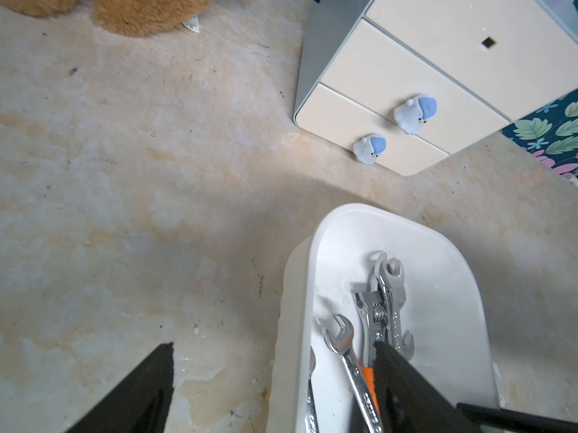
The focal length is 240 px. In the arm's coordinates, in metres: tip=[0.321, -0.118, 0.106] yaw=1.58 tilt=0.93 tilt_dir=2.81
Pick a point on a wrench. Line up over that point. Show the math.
Wrench: at (339, 343)
Going straight down, the gripper lands at: (226, 341)
Gap right in the picture ≈ 0.079 m
Gap up in the picture ≈ -0.002 m
Picture right, in the arm's axes = (cos(yaw), sin(yaw)) = (cos(1.58), sin(1.58)) = (-0.009, 1.000)
Picture up, in the arm's axes = (-sin(yaw), cos(yaw)) = (-1.000, -0.009)
Move = gap right × picture right + gap up × picture up = 0.079 × (-0.009, 1.000) + (-0.002) × (-1.000, -0.009) = (0.001, 0.079) m
Goal = tip + move = (0.321, -0.118) + (0.001, 0.079) = (0.322, -0.039) m
Length of the move = √(0.001² + 0.079²) = 0.079 m
Lined up to begin with (within 0.02 m)? 0.079 ≥ 0.02, so no
